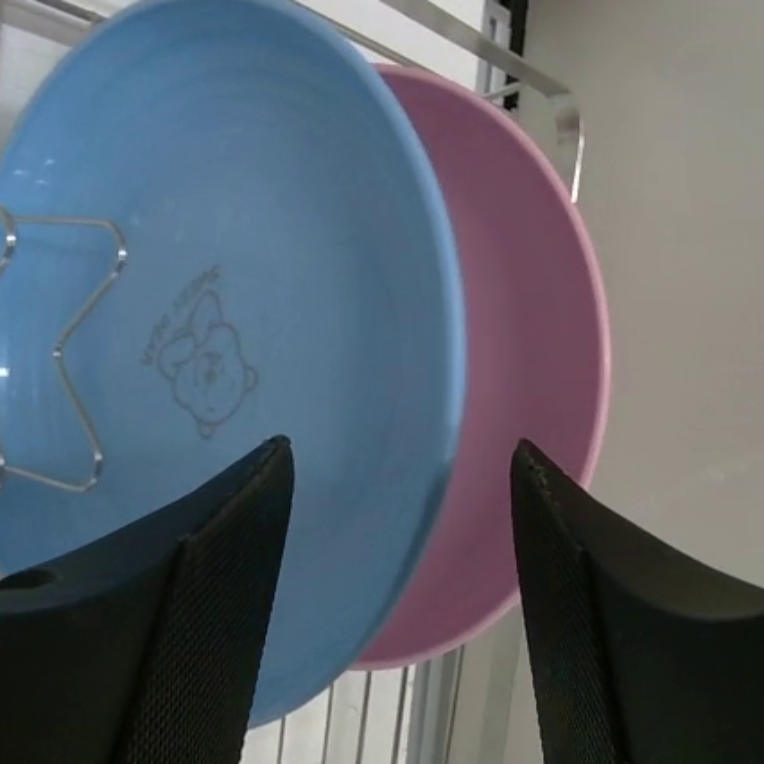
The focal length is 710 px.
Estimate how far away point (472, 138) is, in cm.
21.1
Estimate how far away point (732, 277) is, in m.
0.429
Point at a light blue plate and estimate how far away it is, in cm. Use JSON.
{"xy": [214, 332], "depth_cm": 20.0}
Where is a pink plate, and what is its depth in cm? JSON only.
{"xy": [528, 348], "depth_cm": 20.8}
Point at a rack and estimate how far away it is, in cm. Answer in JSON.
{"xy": [567, 112], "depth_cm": 32.3}
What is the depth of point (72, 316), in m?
0.231
